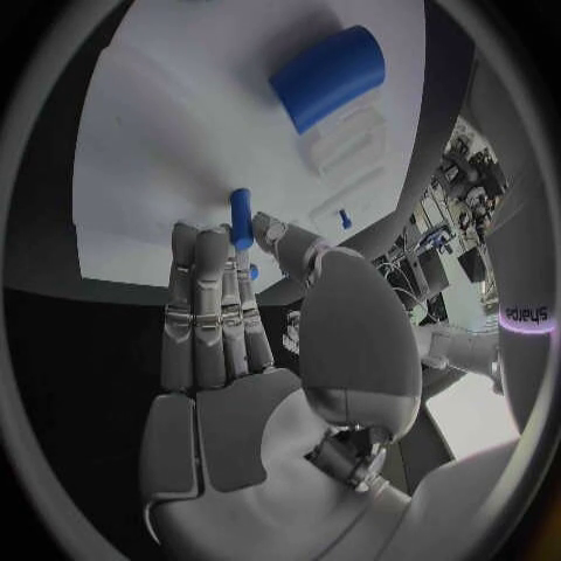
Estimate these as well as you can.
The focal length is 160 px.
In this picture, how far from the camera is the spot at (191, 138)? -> 3.0 inches
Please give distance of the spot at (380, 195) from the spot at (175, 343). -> 11.3 inches
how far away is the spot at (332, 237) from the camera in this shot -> 11.0 inches
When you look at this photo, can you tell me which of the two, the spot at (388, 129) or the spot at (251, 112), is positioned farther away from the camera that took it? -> The spot at (388, 129)
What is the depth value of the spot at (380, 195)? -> 8.0 inches
